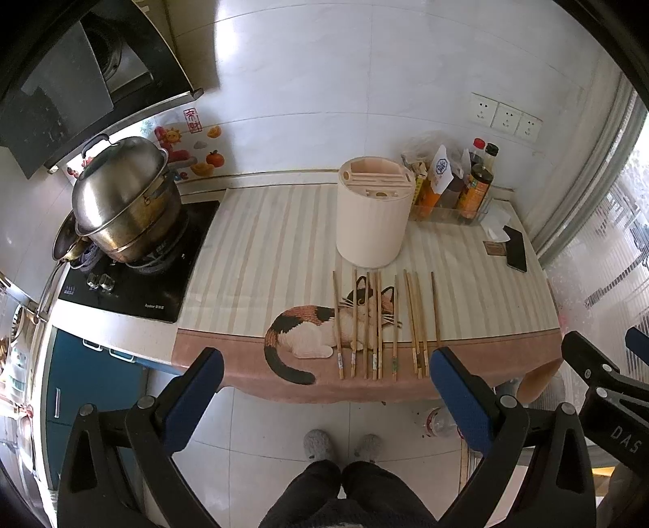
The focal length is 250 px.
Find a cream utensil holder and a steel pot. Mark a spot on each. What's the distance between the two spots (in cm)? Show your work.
Cream utensil holder: pixel (375, 187), depth ≈ 41.4 cm
Steel pot: pixel (125, 197), depth ≈ 37.7 cm
Difference in the image plane ≈ 51.2 cm
Depth difference = 41.4 - 37.7 = 3.7 cm
Distance = sqrt(difference in the image plane^2 + depth difference^2) = sqrt(51.2^2 + 3.7^2) = 51.3 cm
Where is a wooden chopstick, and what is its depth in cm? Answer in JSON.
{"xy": [341, 373], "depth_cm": 44.0}
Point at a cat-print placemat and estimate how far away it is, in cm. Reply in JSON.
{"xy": [269, 255], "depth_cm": 59.0}
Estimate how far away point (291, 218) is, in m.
0.653
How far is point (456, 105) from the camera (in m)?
0.459
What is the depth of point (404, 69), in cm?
40.4
